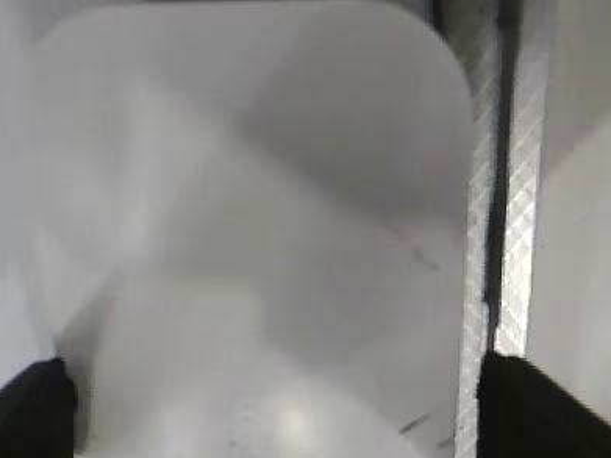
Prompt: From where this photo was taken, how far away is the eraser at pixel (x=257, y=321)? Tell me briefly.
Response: Around 10.9 centimetres.

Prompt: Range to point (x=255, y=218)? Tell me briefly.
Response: 10.3 centimetres, roughly.

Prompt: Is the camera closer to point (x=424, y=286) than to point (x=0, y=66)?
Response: Yep

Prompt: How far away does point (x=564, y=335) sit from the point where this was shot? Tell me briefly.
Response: 15.5 centimetres from the camera.

